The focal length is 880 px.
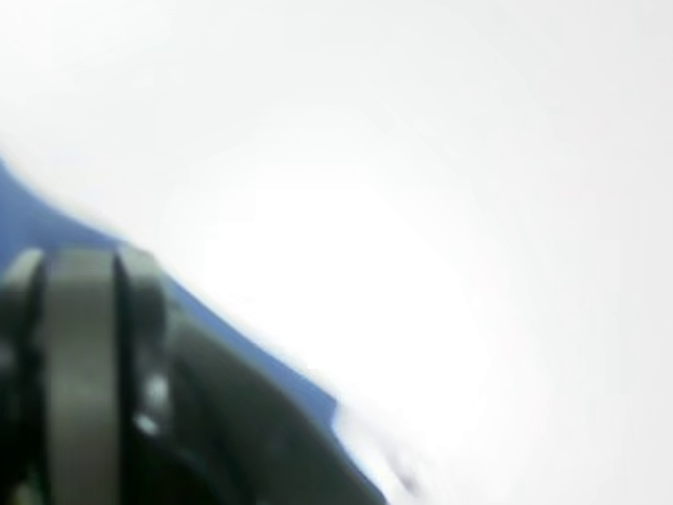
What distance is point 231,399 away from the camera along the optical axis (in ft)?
0.29

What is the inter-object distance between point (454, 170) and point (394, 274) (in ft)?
0.10

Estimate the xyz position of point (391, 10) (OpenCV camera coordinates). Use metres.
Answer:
(0.012, -0.059, 0.233)

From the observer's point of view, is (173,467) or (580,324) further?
(580,324)

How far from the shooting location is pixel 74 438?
0.09 m

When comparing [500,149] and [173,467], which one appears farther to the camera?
[500,149]

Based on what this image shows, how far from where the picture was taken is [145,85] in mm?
215

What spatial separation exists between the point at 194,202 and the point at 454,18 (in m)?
0.08

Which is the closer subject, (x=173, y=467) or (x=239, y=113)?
(x=173, y=467)

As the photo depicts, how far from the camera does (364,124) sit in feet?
0.74

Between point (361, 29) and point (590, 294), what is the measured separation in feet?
0.28

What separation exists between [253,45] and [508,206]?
74mm

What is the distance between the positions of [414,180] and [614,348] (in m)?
0.06

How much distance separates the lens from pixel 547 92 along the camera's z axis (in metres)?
0.24

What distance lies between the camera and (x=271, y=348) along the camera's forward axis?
0.692 feet

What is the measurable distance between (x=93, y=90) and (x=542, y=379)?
130 mm

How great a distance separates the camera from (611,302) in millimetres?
234

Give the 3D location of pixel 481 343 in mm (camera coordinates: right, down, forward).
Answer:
(34, 23, 224)

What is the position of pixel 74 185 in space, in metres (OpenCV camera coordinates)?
(-0.063, -0.016, 0.206)

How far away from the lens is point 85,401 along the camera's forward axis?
0.09m

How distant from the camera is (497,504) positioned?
0.22 m
